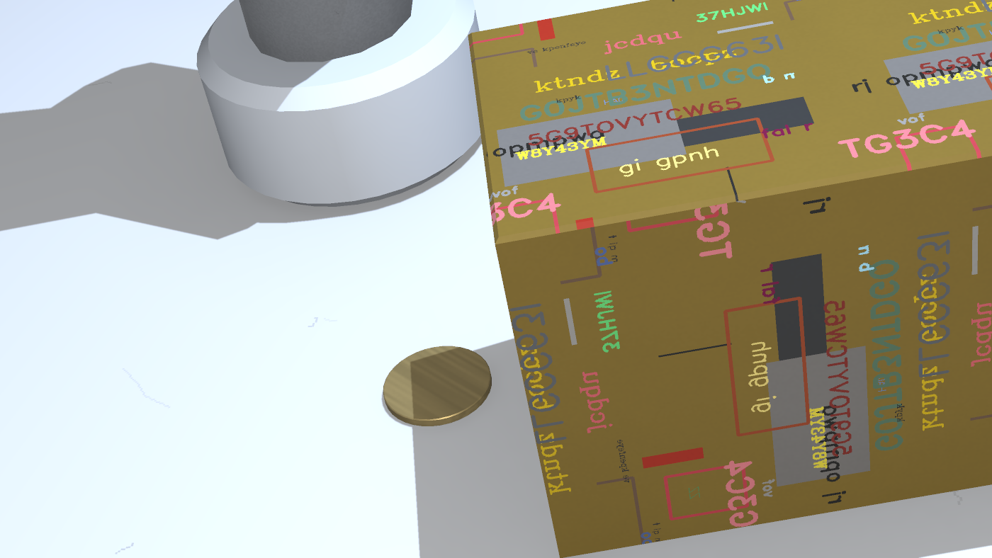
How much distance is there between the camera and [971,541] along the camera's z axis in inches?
12.26

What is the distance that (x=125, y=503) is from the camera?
1.165 feet

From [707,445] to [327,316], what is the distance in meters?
0.115

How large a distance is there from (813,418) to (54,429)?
0.552 ft

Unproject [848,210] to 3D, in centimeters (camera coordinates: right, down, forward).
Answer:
(5.7, -1.1, 27.8)

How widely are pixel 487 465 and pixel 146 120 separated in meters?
0.175

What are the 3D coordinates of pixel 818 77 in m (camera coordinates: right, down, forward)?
(0.055, -0.035, 0.297)

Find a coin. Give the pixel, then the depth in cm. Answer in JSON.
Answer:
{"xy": [437, 386], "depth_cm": 36.4}

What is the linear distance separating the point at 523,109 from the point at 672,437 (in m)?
0.064

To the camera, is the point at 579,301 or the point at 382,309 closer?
the point at 579,301

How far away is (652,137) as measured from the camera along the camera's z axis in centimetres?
29.1

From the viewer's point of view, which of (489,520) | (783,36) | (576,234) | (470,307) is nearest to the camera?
(576,234)

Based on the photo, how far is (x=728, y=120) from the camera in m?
0.292

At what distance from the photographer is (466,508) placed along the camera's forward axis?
13.32 inches

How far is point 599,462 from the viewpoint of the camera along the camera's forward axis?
30.8 centimetres

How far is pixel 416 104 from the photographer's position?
1.341ft

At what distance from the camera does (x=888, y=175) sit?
274mm

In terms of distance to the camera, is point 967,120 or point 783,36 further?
point 783,36
